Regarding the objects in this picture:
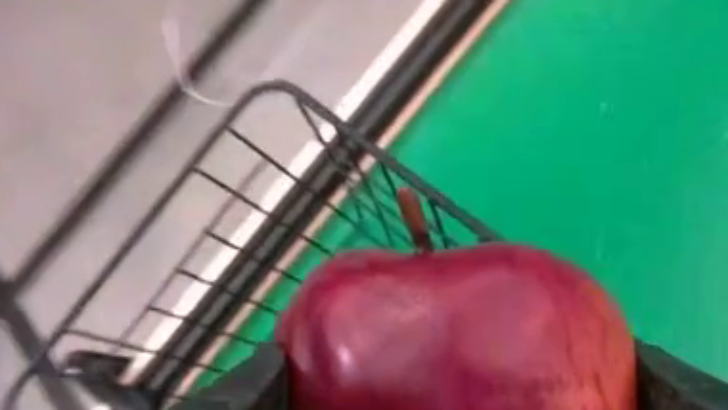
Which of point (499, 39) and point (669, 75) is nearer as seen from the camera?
point (669, 75)

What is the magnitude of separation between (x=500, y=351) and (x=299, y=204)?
1.055 ft

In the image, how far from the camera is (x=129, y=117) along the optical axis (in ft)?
5.554

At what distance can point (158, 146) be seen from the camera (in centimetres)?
161.7

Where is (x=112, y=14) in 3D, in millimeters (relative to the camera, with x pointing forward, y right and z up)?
(1850, -708, 534)

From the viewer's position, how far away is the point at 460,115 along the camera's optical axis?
0.395m

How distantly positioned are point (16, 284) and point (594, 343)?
73.31 inches

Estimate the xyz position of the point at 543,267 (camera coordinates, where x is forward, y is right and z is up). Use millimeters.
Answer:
(95, 28, -10)

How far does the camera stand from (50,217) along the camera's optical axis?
1.697 metres

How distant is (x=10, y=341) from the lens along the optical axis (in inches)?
64.04

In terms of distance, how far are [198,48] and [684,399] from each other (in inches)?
67.25

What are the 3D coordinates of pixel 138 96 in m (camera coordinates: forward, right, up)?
(1.699, -0.588, 0.280)

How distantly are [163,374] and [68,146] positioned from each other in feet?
5.021

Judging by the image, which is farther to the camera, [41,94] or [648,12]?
[41,94]

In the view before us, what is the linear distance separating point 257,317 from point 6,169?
1.718 metres

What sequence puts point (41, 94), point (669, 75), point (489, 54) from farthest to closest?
point (41, 94), point (489, 54), point (669, 75)

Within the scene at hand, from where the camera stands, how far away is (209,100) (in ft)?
5.229

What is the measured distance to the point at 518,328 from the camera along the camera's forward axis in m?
0.086

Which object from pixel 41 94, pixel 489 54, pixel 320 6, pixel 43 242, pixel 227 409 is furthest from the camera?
pixel 41 94

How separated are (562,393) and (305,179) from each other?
1.072ft

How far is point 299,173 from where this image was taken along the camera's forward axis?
0.403 metres

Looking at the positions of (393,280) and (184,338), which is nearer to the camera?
(393,280)

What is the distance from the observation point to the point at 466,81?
0.401 meters
